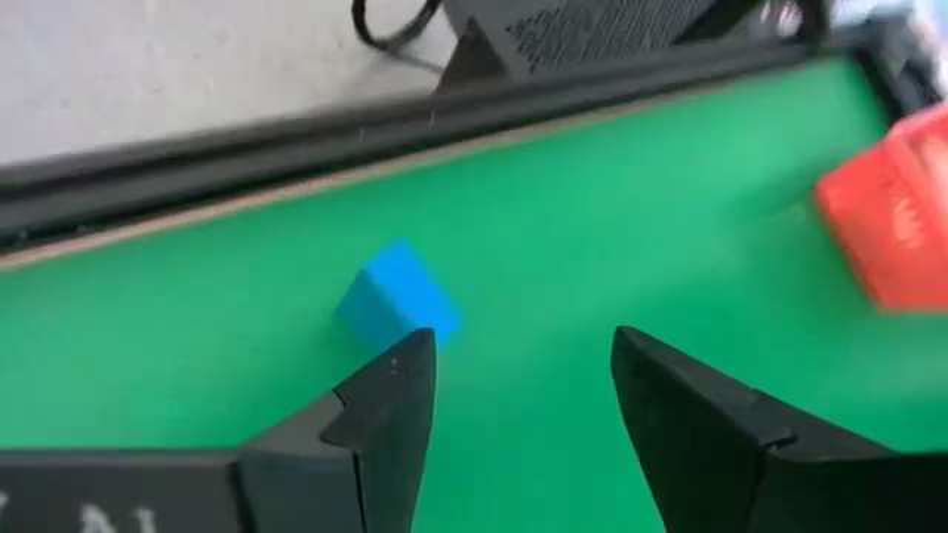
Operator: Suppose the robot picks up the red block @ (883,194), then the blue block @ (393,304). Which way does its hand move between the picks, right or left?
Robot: left
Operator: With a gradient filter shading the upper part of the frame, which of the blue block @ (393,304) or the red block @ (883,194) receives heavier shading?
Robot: the red block
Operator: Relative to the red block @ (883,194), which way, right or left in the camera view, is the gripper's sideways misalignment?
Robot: left
